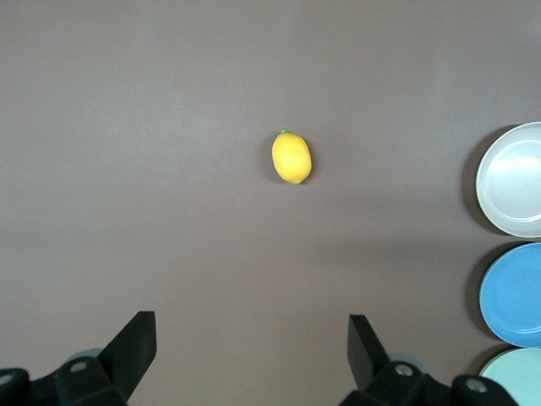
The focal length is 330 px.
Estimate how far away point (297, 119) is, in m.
0.578
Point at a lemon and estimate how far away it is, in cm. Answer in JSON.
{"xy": [292, 158], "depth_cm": 52.9}
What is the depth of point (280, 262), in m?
0.612
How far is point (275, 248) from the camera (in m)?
0.609
